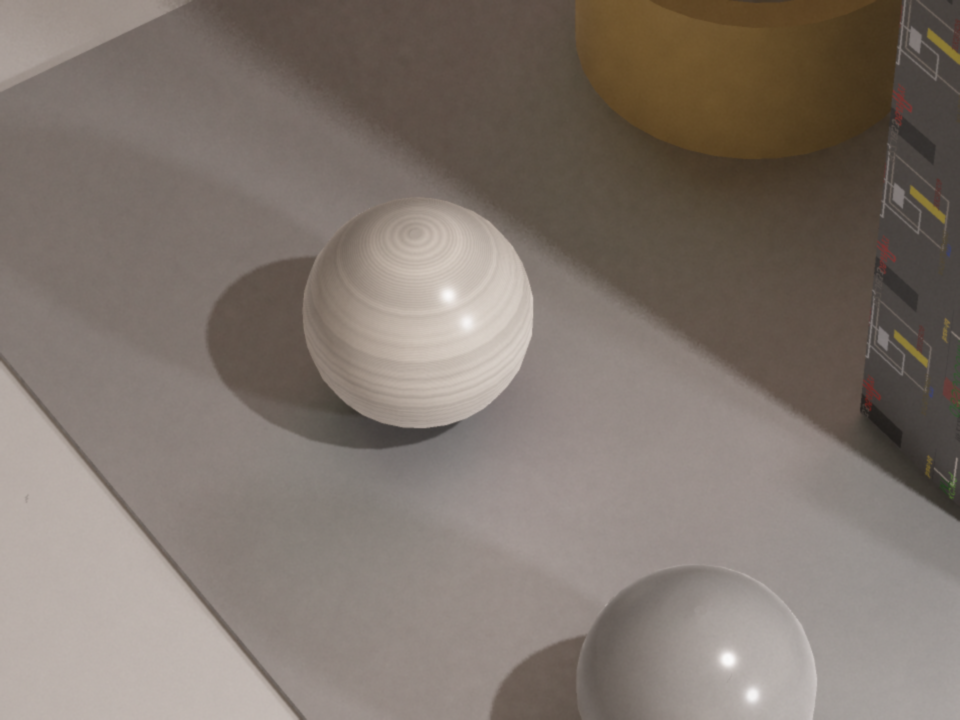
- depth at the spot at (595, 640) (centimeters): 88.3
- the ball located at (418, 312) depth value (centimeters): 93.8
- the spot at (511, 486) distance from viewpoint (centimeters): 96.7
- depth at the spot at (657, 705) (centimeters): 86.8
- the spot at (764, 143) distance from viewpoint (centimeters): 103.6
